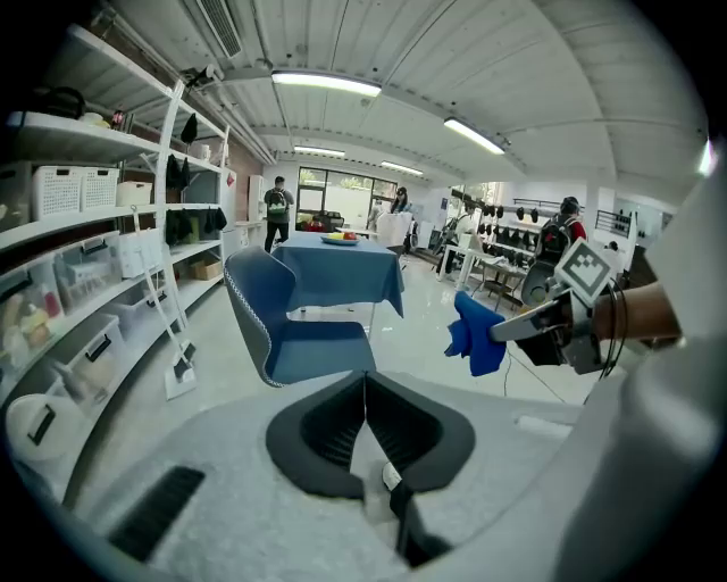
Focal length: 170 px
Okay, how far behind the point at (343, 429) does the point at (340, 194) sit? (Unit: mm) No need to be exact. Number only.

4652

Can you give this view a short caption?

Gripper with blue cloth in a busy workshop

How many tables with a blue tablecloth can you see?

Just one.

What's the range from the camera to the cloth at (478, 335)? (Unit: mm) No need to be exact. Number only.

216

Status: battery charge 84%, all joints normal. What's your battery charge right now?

It's at 84%.

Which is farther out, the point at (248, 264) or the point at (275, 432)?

point at (248, 264)

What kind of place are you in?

I'm in a bright indoor workspace with storage shelves along the left side and people in the background.

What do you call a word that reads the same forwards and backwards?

It's called a palindrome, such as "level".

